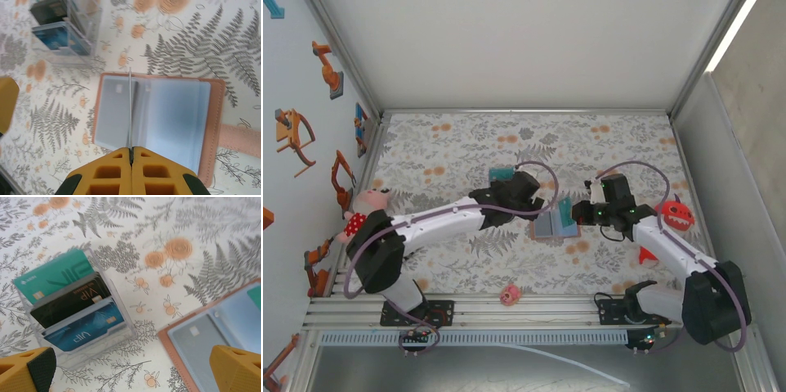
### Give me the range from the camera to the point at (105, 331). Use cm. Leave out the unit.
20.9

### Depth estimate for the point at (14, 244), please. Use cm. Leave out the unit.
29.9

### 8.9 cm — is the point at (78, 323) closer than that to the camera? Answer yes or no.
No

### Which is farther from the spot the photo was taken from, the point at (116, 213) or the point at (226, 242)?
point at (116, 213)

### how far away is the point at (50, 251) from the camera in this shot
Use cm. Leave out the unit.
28.2

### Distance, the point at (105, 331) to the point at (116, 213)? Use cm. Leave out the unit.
21.0

